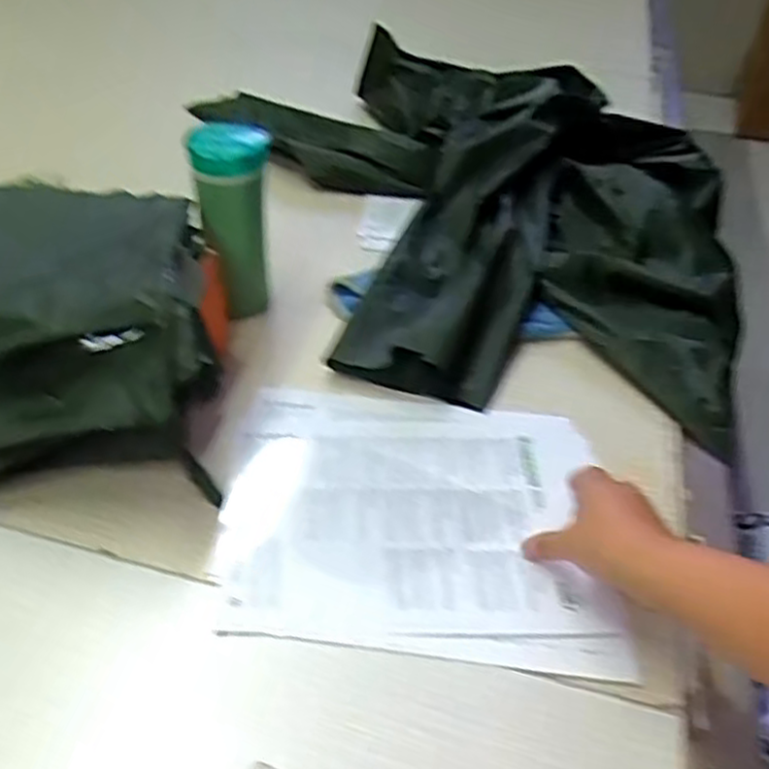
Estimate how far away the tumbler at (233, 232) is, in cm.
75.0
